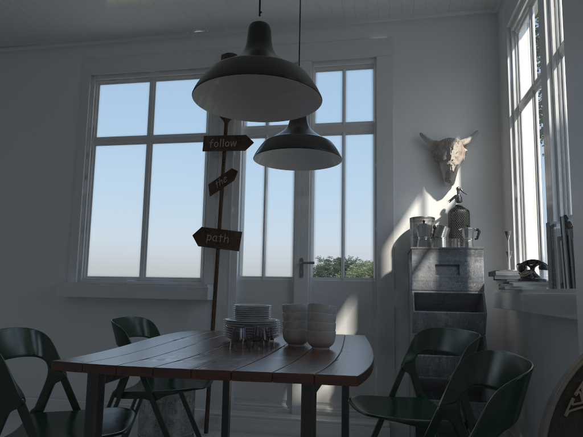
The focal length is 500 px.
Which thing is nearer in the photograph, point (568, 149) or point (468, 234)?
point (568, 149)

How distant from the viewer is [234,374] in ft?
5.43

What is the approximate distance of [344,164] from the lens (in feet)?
15.0

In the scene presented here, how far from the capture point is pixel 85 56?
5.15 meters

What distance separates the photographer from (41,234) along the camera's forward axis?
499 cm

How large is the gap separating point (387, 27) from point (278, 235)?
214cm

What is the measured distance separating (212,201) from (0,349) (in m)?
2.60

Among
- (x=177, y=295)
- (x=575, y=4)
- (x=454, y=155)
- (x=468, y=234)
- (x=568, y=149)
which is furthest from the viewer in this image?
(x=177, y=295)

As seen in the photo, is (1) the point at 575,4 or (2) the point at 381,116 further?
(2) the point at 381,116

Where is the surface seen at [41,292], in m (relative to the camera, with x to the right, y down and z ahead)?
(-2.43, 0.63, 4.92)

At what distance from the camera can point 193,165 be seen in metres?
4.85

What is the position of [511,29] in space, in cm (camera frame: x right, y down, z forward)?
(175, -158, 401)

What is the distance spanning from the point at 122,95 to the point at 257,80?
2.87 m

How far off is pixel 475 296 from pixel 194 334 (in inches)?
78.5

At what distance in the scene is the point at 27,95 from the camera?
5.22m

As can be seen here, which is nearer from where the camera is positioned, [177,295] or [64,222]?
[177,295]

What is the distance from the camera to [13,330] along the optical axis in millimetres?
2443

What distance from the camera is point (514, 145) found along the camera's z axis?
12.9 feet

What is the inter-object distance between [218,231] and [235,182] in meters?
0.53

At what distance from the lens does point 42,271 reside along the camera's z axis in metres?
4.94

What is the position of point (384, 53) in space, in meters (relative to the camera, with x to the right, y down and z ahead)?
(0.84, -1.58, 4.56)

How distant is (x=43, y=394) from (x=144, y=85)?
11.1 feet

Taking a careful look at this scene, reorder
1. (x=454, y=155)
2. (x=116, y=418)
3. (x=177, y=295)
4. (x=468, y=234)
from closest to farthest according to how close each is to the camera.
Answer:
(x=116, y=418), (x=468, y=234), (x=454, y=155), (x=177, y=295)
